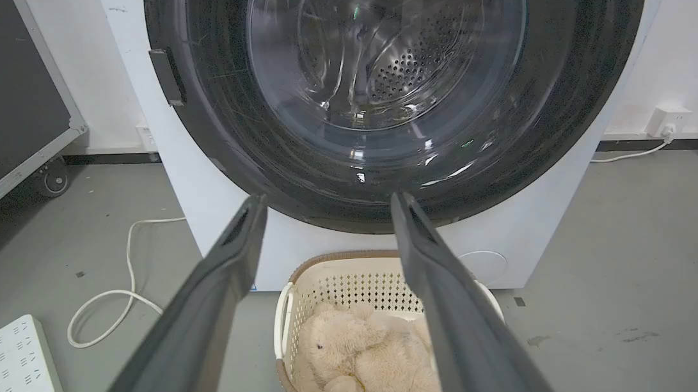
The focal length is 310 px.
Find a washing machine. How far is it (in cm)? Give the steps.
Position in the image: (367, 78)
Edge pixels: (149, 125), (605, 125)
Span in the image = 605 - 149 = 456 px
Physical span ≈ 59.0 cm
Distance from the camera = focal length · physical span / span in the image = 310 · 59.0 / 456 = 40.1 cm
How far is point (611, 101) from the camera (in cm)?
36.8
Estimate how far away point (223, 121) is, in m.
0.371
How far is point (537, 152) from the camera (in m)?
0.362
